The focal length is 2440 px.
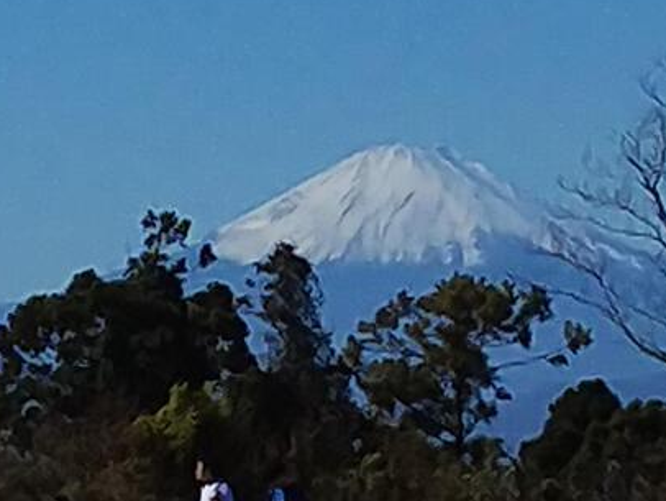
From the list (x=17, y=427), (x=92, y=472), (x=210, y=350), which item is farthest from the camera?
(x=210, y=350)

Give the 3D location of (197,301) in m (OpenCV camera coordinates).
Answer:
(-2.79, 1.05, 50.37)

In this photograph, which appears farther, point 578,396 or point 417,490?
point 578,396

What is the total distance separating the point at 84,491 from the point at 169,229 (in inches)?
687

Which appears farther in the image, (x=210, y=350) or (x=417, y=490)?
(x=210, y=350)

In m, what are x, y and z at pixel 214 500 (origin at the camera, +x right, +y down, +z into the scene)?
(-1.11, 2.32, 22.83)

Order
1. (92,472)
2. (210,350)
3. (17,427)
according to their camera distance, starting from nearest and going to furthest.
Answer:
(92,472) → (17,427) → (210,350)

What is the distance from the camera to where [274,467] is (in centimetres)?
3791

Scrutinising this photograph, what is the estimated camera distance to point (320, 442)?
42591 mm

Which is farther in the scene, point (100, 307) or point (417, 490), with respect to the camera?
point (100, 307)

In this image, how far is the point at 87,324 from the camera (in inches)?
1852

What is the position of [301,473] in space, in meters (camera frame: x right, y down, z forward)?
(-0.51, 3.54, 38.88)

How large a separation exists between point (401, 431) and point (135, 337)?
557 cm

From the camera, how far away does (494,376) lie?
50.2 m

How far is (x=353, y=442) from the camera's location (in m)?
45.6

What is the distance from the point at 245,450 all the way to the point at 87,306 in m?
10.5

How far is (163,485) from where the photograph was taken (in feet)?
115

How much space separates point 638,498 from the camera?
1424 inches

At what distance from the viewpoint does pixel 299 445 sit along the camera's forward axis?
133ft

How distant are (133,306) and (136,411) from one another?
6073 millimetres

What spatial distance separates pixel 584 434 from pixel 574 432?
1.81ft

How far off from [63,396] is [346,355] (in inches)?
289

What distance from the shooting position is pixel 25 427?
41601 millimetres
